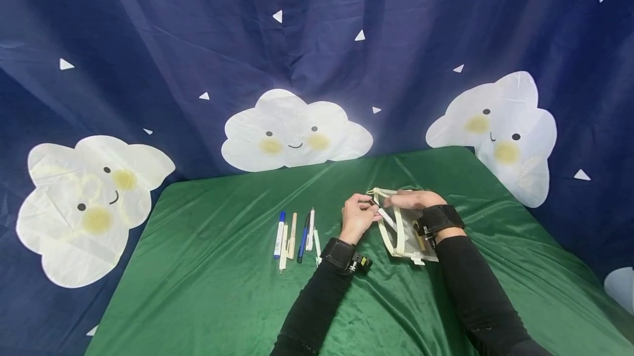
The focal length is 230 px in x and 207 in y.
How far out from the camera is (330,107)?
0.630 m

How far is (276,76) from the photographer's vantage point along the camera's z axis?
548 millimetres

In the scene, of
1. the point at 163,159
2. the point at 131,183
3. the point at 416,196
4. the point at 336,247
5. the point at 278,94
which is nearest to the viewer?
the point at 336,247

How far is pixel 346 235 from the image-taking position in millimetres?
464

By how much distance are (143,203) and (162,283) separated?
0.284m

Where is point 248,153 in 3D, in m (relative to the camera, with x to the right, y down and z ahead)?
(-0.215, -0.082, 0.715)

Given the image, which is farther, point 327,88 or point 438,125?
point 438,125

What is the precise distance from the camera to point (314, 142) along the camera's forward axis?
70.7 centimetres

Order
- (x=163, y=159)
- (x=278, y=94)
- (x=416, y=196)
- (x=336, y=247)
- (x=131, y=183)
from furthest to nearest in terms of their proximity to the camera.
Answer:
(x=163, y=159)
(x=131, y=183)
(x=278, y=94)
(x=416, y=196)
(x=336, y=247)

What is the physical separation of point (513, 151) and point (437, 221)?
14.75 inches

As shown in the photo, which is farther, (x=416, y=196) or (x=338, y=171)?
(x=338, y=171)

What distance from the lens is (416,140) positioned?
743 mm

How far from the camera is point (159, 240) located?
609mm

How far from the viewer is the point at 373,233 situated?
0.569 meters

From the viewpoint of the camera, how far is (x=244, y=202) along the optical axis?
2.217ft

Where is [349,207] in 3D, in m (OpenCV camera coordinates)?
(0.069, 0.074, 0.512)

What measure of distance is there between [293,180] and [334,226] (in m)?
0.218

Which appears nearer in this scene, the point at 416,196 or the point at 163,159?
the point at 416,196

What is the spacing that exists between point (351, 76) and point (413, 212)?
0.392m

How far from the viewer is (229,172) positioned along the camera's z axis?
2.520ft

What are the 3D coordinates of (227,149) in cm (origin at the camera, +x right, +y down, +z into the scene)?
(-27.3, -9.4, 69.5)

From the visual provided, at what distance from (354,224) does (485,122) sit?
544mm

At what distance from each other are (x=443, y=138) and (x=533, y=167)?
9.52 inches
